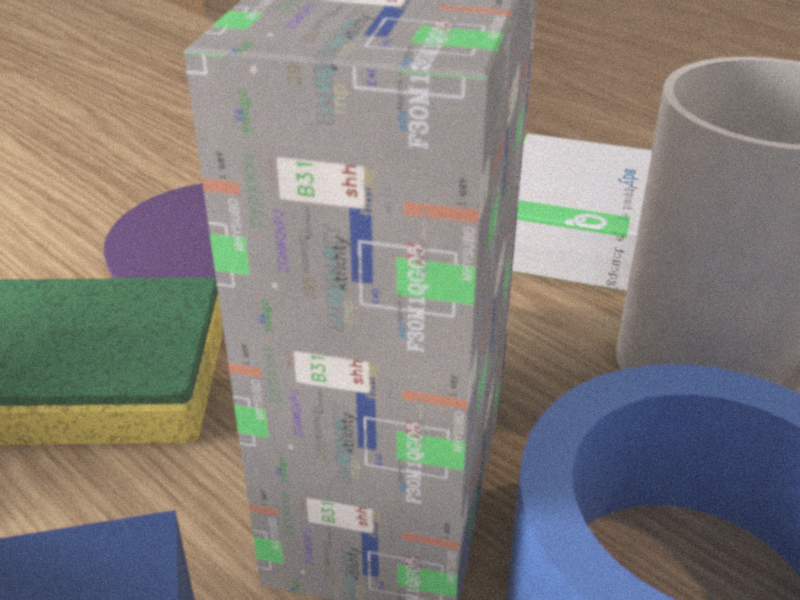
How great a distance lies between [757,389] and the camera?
0.269m

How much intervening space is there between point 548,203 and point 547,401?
0.325ft

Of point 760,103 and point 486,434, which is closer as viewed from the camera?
point 486,434

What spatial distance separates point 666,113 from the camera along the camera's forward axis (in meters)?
0.290

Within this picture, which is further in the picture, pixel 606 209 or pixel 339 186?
pixel 606 209

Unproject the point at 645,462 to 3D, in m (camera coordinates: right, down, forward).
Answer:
(0.076, 0.050, 0.283)

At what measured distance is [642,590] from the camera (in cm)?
21.2

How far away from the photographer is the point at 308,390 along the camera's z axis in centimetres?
21.8

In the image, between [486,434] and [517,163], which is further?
[486,434]

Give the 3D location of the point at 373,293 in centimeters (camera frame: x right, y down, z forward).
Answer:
(-0.6, -0.1, 19.7)

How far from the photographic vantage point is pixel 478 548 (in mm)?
281

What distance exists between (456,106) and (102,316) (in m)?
0.211

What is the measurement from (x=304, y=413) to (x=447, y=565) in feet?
0.198

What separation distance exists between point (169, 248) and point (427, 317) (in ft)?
0.797

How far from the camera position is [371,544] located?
24.7 cm

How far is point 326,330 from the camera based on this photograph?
0.676 feet

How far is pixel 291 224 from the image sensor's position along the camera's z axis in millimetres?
191

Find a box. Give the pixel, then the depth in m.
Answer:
(579, 210), 0.389 m
